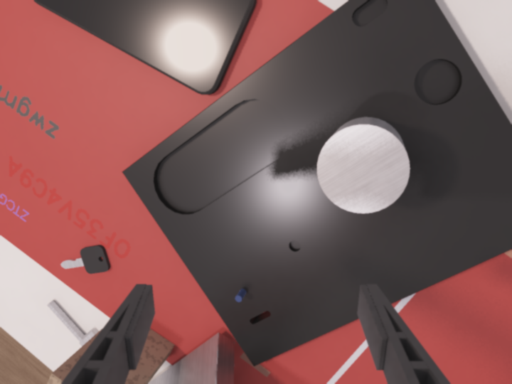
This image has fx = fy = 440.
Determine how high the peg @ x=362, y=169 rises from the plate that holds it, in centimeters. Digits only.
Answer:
5
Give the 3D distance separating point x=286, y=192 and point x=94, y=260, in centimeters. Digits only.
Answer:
16
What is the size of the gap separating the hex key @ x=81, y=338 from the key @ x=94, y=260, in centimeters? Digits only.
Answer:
3
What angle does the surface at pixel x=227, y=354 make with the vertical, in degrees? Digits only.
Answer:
0
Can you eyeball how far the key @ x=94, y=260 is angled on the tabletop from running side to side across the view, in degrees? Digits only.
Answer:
14
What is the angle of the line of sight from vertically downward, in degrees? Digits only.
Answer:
21
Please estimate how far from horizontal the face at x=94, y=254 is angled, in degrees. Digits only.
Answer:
0
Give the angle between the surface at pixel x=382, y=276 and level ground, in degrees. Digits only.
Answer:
0
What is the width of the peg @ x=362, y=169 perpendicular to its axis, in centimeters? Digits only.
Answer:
4
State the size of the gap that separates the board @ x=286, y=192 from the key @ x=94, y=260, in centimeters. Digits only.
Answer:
6
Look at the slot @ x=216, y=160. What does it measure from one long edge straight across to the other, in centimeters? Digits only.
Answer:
4
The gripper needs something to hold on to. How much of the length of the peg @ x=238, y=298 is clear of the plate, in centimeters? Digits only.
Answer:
1
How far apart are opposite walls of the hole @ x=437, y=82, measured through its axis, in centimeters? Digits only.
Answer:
2
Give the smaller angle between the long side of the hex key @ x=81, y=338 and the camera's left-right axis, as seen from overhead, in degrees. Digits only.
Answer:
46
